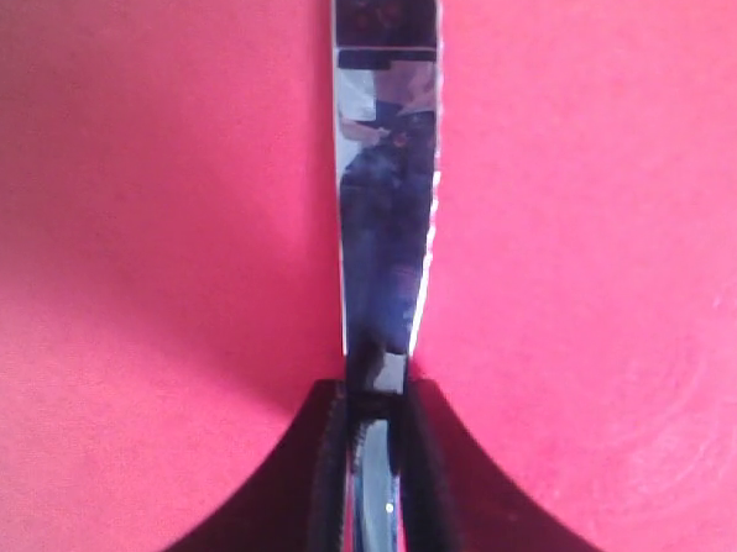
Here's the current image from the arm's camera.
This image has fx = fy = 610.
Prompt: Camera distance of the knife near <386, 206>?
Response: I'd estimate 3.9 inches.

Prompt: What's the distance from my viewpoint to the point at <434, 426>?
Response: Roughly 3.8 inches from the viewpoint.

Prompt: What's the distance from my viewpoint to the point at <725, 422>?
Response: Looks like 4.8 inches.

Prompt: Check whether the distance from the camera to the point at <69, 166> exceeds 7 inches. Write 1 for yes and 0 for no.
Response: 0

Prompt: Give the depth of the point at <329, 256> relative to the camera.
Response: Roughly 4.4 inches.

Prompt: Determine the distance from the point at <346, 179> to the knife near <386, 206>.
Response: They're about 0.3 inches apart.

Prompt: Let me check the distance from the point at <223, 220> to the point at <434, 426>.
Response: Estimated: 2.0 inches.

